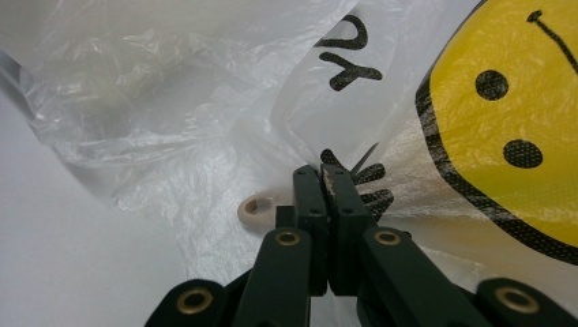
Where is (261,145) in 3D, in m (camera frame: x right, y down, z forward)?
(-0.015, -0.010, 0.160)

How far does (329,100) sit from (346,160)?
3.7cm

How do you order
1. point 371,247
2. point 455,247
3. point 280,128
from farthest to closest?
point 280,128
point 455,247
point 371,247

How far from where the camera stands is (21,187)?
17.7 centimetres

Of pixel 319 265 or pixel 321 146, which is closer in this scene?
pixel 319 265

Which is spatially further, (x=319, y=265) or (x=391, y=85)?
(x=391, y=85)

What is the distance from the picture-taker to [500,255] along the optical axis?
120mm

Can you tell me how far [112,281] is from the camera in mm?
139

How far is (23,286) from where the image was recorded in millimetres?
143

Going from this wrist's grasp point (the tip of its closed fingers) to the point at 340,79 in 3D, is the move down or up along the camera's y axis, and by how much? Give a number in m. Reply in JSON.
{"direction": "up", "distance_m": 0.054}

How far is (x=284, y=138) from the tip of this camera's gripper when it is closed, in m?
0.049

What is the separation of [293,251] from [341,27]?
0.157 metres

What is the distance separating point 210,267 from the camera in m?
0.130

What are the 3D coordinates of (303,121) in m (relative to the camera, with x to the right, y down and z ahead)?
(0.008, -0.022, 0.158)

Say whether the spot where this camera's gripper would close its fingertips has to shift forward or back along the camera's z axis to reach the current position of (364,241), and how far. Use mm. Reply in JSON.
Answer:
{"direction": "back", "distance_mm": 44}

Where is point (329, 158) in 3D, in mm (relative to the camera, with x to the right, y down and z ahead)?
(20, -2, 145)

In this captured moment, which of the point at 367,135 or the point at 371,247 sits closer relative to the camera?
the point at 371,247

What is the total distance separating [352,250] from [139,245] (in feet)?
0.385

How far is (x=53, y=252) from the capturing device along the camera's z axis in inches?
5.96

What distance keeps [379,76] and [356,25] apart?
3.9 cm

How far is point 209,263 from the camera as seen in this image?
0.132 meters

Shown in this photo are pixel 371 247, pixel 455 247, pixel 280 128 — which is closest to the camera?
pixel 371 247

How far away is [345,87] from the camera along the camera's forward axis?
16.4 centimetres

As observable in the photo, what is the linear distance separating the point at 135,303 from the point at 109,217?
2.03 inches

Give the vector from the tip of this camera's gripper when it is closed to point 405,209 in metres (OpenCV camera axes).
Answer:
(0.042, 0.013, 0.016)

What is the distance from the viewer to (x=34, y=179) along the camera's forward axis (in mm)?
179

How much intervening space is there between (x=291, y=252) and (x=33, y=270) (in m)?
0.156
